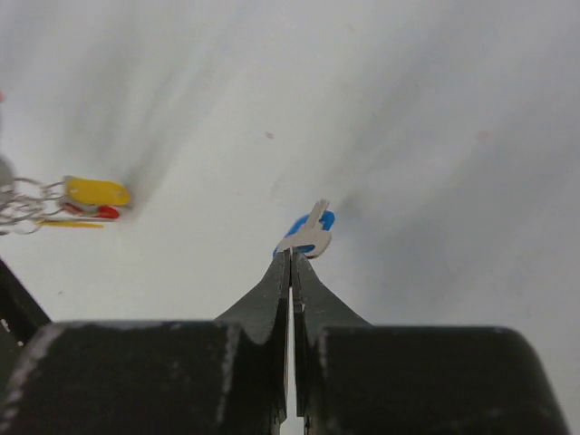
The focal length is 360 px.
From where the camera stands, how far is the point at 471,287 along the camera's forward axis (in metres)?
0.208

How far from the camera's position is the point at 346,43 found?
23.3 cm

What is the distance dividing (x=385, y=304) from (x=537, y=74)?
0.523 feet

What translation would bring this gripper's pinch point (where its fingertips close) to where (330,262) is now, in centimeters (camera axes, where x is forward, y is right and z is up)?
(8.6, 2.5, -1.2)

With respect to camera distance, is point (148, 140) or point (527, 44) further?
point (148, 140)

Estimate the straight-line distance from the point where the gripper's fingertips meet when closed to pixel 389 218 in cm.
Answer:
9.8

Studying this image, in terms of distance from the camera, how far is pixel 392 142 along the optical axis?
223 mm

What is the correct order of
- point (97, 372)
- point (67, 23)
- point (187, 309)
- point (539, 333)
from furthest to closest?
point (67, 23) → point (187, 309) → point (539, 333) → point (97, 372)

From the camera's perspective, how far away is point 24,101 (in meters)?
0.328

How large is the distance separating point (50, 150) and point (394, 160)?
11.84 inches

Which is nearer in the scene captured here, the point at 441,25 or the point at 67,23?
the point at 441,25

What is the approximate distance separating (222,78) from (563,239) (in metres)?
0.243

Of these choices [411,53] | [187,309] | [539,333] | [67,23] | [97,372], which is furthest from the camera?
[67,23]

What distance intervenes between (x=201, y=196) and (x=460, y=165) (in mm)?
179

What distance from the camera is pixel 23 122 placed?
1.079ft

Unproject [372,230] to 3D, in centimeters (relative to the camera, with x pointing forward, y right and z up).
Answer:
(22.7, 5.0, -0.7)

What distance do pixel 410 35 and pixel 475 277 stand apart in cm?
15.4

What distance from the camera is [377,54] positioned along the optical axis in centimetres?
22.7

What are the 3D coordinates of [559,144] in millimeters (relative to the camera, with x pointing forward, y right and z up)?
(195, 148, 42)

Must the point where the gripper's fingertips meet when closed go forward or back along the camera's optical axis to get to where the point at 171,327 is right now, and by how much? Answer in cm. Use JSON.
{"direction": "back", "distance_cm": 11.5}

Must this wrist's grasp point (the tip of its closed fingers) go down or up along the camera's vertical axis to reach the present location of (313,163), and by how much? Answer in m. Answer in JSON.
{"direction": "up", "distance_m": 0.055}

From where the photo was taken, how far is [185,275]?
0.889ft

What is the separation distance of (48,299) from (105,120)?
170mm

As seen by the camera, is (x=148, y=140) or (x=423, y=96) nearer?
(x=423, y=96)

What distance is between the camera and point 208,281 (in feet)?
0.867

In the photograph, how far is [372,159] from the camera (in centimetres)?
22.7

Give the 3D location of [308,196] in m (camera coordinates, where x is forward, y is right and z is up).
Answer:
(0.241, 0.010, 0.016)
